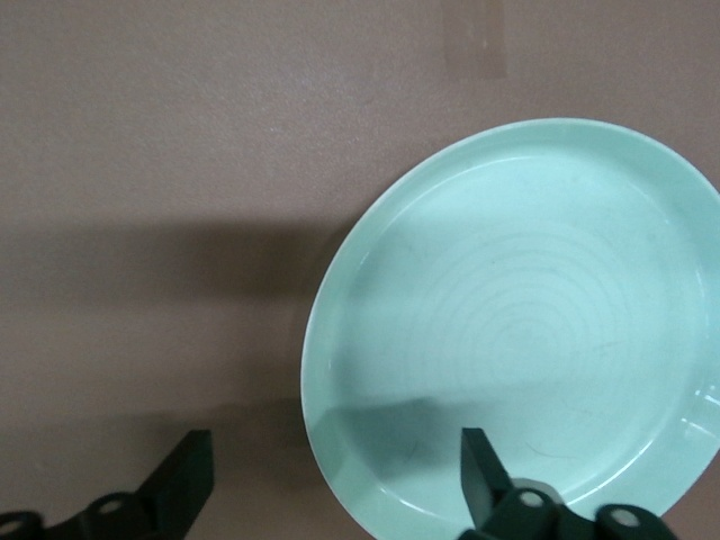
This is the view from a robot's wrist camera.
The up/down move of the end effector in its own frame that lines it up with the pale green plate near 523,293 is 5.4 cm up.
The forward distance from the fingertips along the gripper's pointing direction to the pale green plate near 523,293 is 1.5 cm.
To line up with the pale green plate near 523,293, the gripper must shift right.
